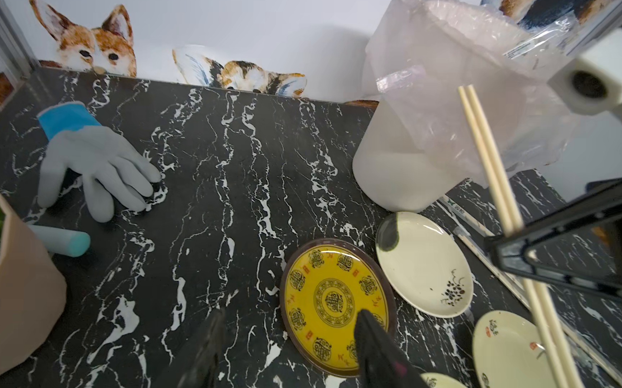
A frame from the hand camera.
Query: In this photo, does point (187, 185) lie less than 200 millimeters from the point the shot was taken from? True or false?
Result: False
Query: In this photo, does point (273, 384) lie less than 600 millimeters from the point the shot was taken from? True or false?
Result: True
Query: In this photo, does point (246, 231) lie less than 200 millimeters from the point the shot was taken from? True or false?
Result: False
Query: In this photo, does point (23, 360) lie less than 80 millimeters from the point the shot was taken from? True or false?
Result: False
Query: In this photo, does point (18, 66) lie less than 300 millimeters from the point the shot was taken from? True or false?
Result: False
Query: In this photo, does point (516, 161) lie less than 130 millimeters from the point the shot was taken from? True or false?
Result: False
